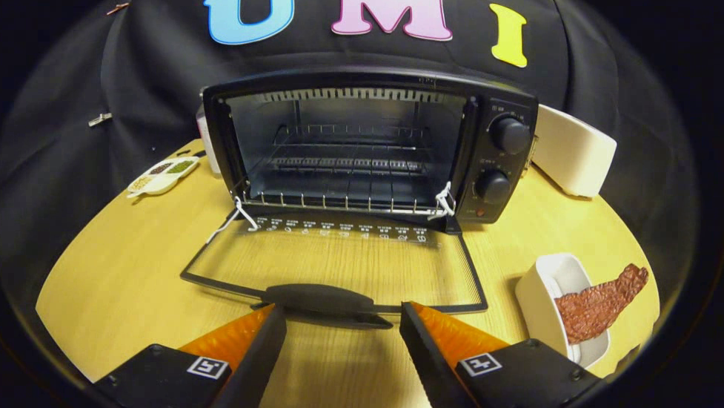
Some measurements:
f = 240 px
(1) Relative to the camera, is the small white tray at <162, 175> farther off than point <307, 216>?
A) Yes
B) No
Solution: A
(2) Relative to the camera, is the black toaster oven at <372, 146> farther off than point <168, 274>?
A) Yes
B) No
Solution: A
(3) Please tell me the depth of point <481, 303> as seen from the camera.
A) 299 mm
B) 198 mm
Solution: B
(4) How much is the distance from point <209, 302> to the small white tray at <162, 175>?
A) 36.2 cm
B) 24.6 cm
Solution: A
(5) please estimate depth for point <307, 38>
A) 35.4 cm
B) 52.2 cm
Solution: B
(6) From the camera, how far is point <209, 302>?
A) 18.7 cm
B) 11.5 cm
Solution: A
